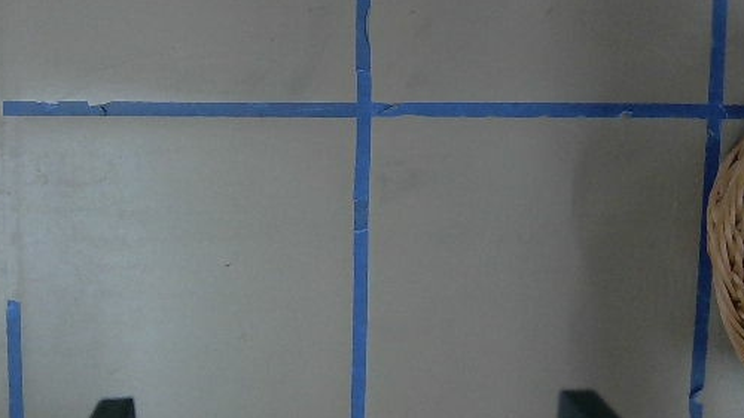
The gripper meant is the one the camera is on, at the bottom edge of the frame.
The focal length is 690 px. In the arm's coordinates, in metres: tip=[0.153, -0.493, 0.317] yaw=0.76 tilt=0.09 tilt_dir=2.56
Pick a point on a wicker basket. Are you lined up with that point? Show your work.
Wicker basket: at (737, 204)
Going straight down, the gripper lands at: (323, 237)
Error right in the picture ~ 0.240 m
Error up in the picture ~ 0.023 m
Picture right, in the arm's axes = (cos(yaw), sin(yaw)) = (cos(0.76), sin(0.76)) = (0.725, 0.689)
Picture up, in the arm's axes = (-sin(yaw), cos(yaw)) = (-0.689, 0.725)
Move = error right * picture right + error up * picture up = 0.240 * (0.725, 0.689) + 0.023 * (-0.689, 0.725) = (0.158, 0.182) m
New position = tip + move = (0.153, -0.493) + (0.158, 0.182) = (0.311, -0.311) m
Length of the move = sqrt(0.158**2 + 0.182**2) = 0.241 m
Lined up (within 0.02 m)? 0.241 >= 0.02, so no
